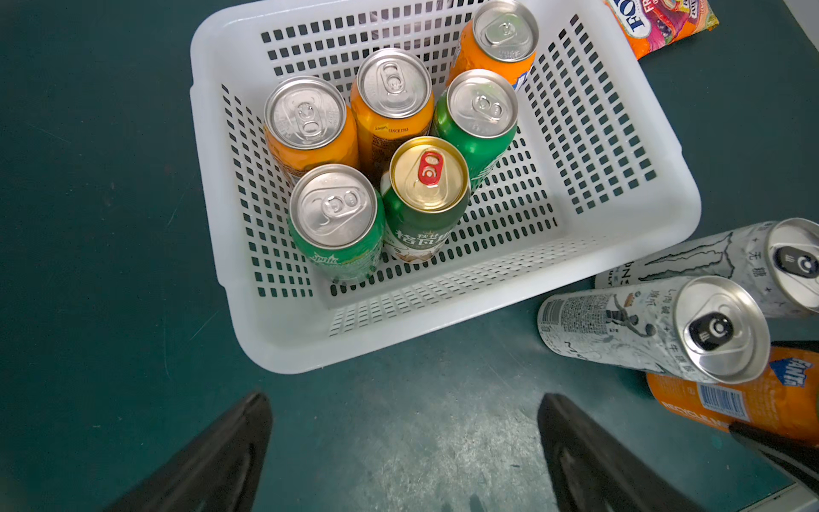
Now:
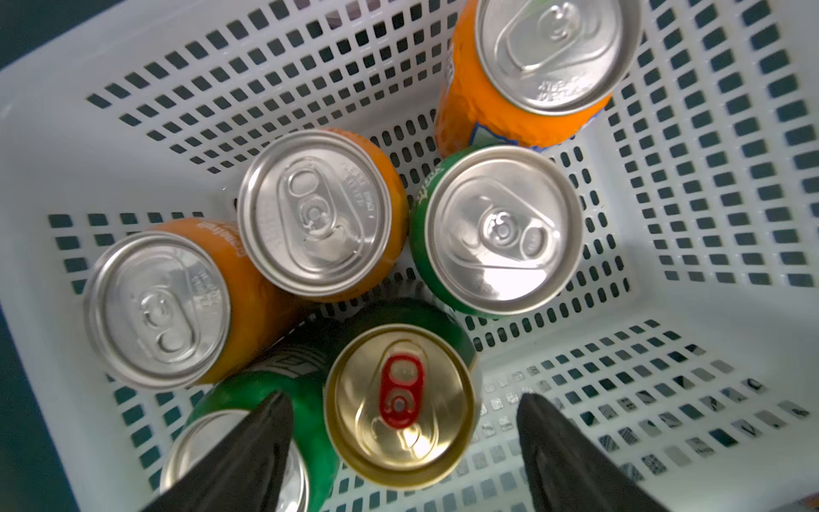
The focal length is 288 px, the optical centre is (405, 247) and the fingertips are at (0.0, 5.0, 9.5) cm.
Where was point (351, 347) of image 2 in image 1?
[407, 145]
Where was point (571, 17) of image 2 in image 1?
[511, 28]
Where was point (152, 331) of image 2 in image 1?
[302, 120]
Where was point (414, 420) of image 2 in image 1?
[436, 182]
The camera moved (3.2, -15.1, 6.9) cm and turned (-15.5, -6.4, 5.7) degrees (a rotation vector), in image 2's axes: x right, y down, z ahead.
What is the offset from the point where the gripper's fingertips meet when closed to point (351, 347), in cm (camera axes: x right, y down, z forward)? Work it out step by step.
Same point in image 1: (407, 145)
Lens distortion: small
Without the rotation = (407, 145) rotated by (15.5, 6.4, -5.7) degrees = (426, 43)
Parallax in y = 43 - 347 = -304 px
Pixels from centre = 43 - 247 = -204 px
Depth = (focal length * move down - pixels from centre * move ahead) / parallax = (288 * (-15.1) - (-204) * 6.9) / (-304) = (-4348.8 - (-1407.6)) / (-304) = -2941.2 / (-304) = 9.7 cm
Right of the camera: about -1.8 cm
Down from the camera: about 3.1 cm
From the fingertips = (right, down, depth) - fingertips = (-1.8, 3.1, 9.7) - (0.0, 5.0, 9.5) = (-1.8, -1.9, 0.2) cm
Between the fingers? maybe
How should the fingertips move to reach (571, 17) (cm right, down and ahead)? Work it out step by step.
Same point in image 1: (511, 28)
Lens distortion: small, but non-square pixels can throw off triangulation
Depth by eye: about 9.4 cm
Right of the camera: about 5.5 cm
Down from the camera: about -7.0 cm
From the fingertips = (right, down, depth) - fingertips = (5.5, -7.0, 9.4) - (0.0, 5.0, 9.5) = (5.5, -12.0, -0.1) cm
Between the fingers? no
